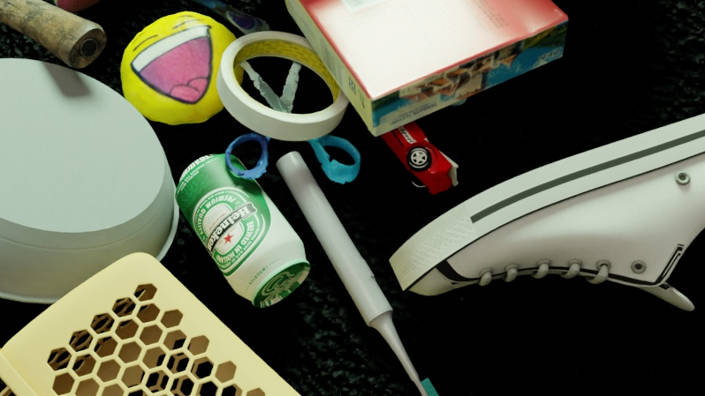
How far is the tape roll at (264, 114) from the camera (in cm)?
56.8
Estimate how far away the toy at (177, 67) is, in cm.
61.0
